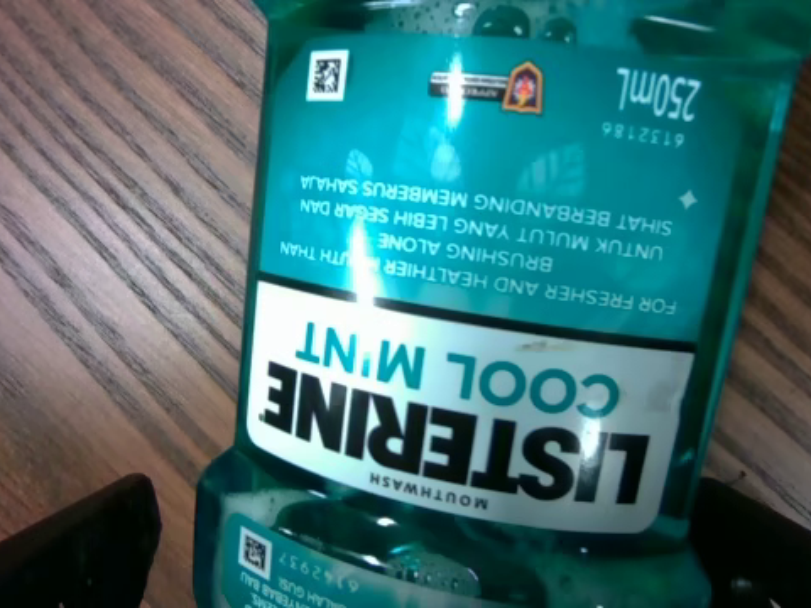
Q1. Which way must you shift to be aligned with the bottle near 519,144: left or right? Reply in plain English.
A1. I'd say right.

